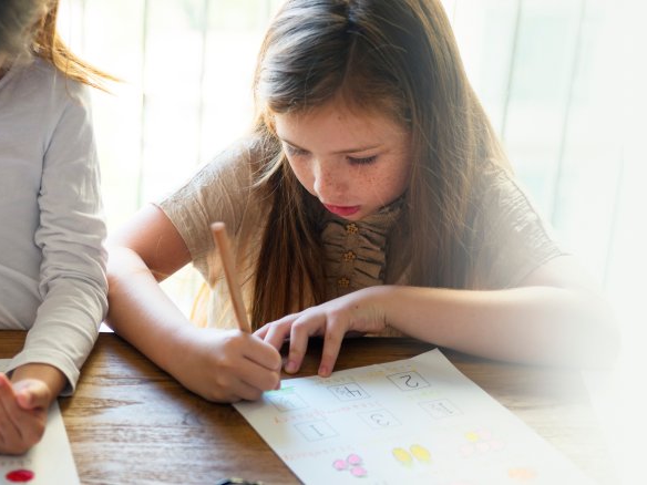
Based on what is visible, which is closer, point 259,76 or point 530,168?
point 259,76

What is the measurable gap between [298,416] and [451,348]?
24cm

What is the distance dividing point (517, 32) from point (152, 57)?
72cm

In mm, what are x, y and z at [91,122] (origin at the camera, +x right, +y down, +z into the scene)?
(-239, -124, 943)

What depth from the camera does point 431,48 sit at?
3.38 feet

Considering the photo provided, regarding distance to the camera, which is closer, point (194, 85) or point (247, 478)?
point (247, 478)

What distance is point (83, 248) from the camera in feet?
3.02

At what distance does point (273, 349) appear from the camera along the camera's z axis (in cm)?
83

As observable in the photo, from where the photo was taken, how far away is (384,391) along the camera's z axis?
0.87 meters

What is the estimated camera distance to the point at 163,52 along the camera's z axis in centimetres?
169

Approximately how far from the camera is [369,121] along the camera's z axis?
99cm

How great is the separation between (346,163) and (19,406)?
17.5 inches

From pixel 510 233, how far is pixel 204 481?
22.1 inches

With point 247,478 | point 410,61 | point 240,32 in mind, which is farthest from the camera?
point 240,32

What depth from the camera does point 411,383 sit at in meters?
0.89

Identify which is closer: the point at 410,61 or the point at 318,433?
the point at 318,433

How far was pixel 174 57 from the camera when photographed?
1702mm

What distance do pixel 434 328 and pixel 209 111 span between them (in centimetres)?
91

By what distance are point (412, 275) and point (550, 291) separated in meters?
0.20

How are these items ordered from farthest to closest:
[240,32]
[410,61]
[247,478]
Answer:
1. [240,32]
2. [410,61]
3. [247,478]

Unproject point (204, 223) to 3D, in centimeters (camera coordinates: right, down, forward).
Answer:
(-15, -2, 114)

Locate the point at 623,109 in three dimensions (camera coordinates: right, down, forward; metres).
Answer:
(0.62, -0.28, 1.94)

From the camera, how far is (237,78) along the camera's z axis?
1731mm
